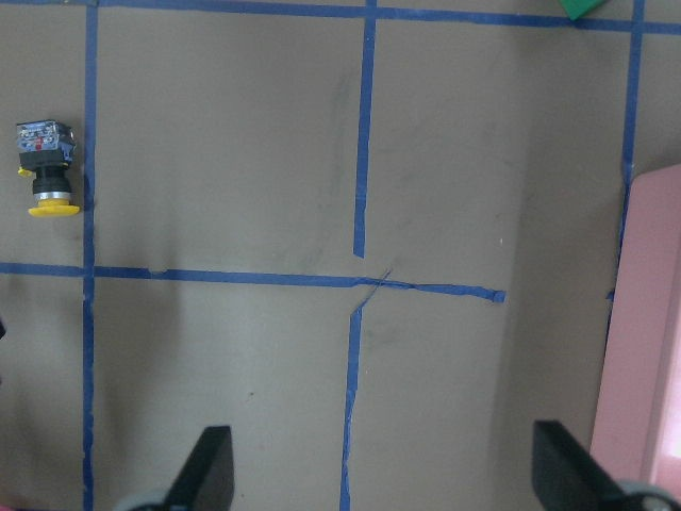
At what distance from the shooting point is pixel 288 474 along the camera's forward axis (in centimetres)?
45.9

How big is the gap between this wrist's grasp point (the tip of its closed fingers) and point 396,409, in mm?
308

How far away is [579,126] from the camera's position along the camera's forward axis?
17.12 inches

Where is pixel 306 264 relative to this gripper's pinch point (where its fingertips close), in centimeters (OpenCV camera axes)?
(-4.3, -5.1, 28.3)

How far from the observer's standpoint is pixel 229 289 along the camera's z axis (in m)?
0.445

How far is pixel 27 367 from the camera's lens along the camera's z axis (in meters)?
0.451

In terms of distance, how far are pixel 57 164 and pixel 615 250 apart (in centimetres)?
49.0

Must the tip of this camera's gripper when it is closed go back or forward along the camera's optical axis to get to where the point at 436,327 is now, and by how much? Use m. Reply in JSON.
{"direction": "forward", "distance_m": 0.289}

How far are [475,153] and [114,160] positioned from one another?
319 millimetres

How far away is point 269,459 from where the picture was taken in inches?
18.04

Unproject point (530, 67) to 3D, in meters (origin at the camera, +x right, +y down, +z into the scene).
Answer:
(0.165, -0.166, 0.431)

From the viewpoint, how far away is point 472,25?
16.84 inches

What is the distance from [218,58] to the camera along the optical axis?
42.9cm

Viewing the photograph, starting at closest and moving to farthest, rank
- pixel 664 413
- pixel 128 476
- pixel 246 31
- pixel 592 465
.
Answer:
pixel 592 465 < pixel 664 413 < pixel 246 31 < pixel 128 476

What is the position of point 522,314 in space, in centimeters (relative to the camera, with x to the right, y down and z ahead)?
(16.4, 5.2, 44.8)

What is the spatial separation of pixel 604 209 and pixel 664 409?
175 millimetres

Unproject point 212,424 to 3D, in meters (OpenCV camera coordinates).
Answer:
(-0.119, 0.154, 0.456)

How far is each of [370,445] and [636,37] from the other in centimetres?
43.4

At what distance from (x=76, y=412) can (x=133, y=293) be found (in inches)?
4.92

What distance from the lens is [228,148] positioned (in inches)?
17.14

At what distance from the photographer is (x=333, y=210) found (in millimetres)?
440

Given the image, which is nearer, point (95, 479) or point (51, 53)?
point (51, 53)

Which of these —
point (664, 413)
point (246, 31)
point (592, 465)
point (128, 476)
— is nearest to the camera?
point (592, 465)

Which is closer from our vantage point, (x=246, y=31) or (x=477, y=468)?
(x=246, y=31)

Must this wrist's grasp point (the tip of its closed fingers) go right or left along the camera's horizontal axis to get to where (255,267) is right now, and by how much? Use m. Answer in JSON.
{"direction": "left", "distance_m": 0.089}

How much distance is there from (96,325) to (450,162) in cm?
35.1

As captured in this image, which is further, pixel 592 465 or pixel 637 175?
pixel 637 175
